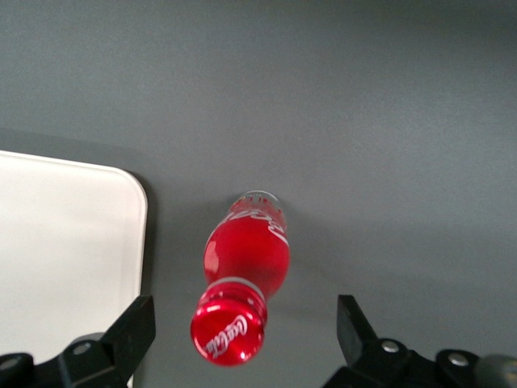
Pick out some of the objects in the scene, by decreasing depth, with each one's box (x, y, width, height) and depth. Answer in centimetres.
white plastic tray: [0, 151, 147, 213], 30.1 cm
red Coca-Cola bottle: [191, 191, 98, 175], 15.8 cm

